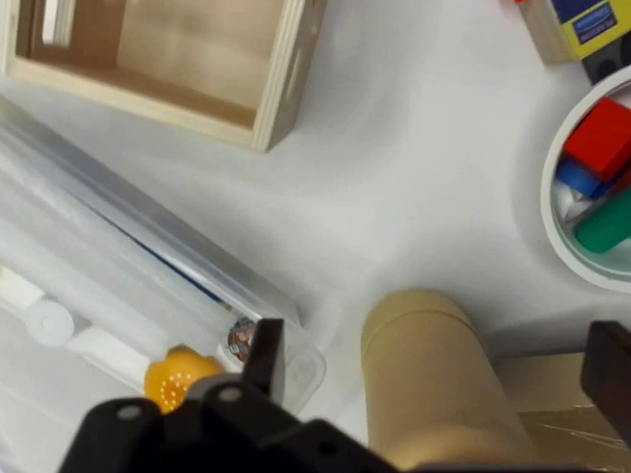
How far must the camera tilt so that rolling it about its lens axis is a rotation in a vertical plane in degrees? 76
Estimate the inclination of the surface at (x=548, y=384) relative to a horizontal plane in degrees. 22
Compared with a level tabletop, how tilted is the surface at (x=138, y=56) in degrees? 3
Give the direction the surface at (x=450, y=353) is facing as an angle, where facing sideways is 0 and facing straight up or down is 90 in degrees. 1
